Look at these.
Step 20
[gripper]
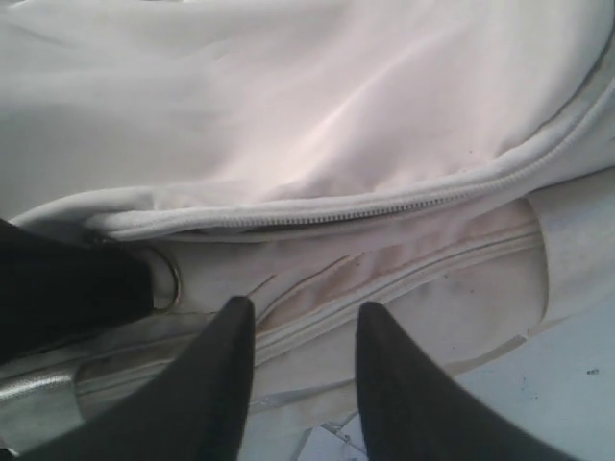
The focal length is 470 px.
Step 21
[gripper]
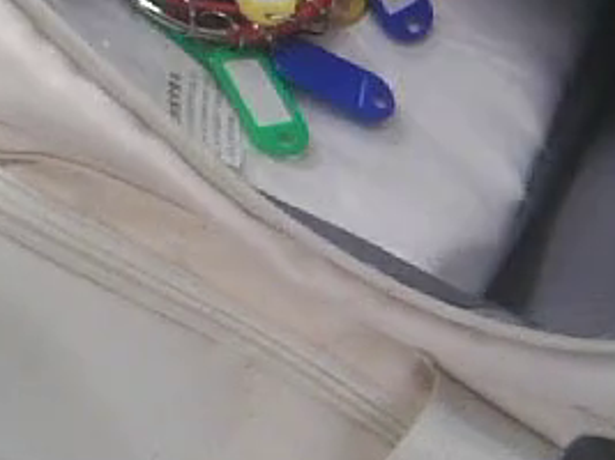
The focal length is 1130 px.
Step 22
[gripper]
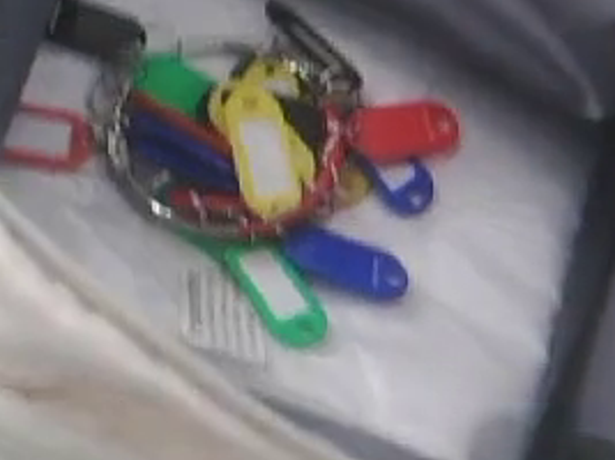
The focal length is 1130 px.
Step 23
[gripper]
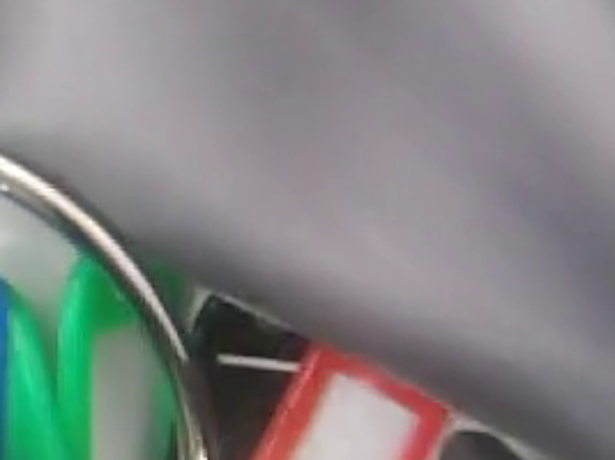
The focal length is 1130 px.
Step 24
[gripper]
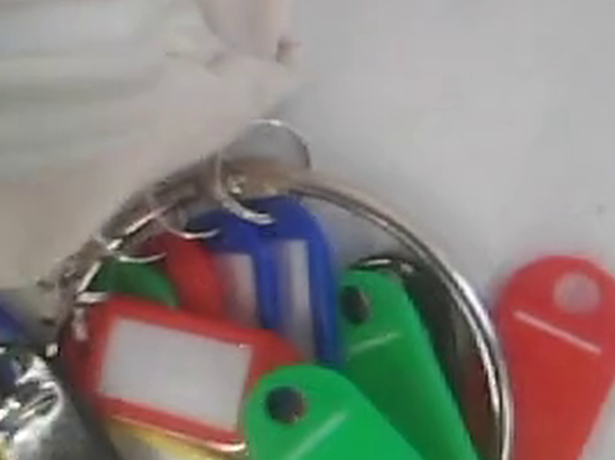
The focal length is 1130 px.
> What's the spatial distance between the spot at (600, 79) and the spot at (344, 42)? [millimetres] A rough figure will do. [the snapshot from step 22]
about 101 mm
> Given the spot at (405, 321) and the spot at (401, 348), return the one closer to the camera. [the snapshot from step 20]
the spot at (401, 348)
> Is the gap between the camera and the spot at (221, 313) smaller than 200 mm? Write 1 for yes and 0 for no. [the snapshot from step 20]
1
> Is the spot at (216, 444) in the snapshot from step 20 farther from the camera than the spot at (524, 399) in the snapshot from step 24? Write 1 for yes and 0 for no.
0
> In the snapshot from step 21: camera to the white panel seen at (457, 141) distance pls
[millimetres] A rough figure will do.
about 407 mm
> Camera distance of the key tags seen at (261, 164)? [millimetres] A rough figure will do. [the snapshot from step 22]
about 398 mm
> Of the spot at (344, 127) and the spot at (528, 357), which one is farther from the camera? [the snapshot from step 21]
the spot at (344, 127)
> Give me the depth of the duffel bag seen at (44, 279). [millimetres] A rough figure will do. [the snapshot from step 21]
about 282 mm
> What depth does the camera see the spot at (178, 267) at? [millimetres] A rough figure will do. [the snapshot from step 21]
about 282 mm
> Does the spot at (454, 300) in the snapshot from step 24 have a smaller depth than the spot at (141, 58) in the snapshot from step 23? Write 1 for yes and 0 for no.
0
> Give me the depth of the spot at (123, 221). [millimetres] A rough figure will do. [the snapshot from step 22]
about 395 mm
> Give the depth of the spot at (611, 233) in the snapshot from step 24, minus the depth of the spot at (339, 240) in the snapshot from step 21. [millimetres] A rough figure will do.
-76 mm
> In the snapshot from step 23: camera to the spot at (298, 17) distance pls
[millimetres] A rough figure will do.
about 132 mm
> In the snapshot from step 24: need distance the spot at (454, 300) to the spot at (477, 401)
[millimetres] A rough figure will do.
about 17 mm
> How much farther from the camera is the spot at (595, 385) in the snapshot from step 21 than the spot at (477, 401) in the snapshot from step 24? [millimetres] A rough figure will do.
78 mm
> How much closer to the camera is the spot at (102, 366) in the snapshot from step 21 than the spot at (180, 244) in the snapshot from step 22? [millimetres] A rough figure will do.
97 mm
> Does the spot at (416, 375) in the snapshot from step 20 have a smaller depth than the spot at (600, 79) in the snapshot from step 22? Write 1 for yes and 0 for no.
1
